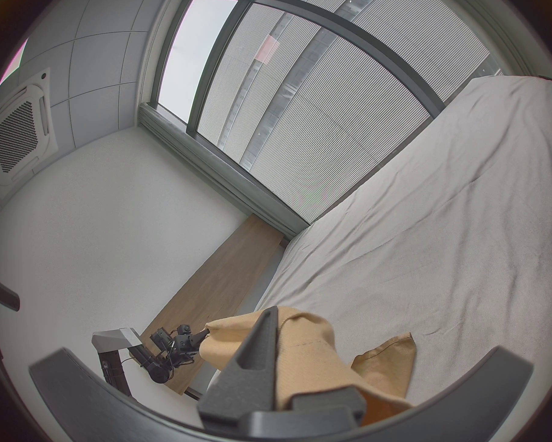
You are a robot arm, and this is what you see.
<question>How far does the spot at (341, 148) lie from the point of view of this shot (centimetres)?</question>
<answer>105.6 centimetres</answer>
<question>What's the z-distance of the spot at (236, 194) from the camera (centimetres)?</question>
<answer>148.5 centimetres</answer>
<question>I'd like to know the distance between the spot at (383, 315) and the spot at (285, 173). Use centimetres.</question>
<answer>127.1 centimetres</answer>
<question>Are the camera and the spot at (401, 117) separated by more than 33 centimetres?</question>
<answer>Yes</answer>
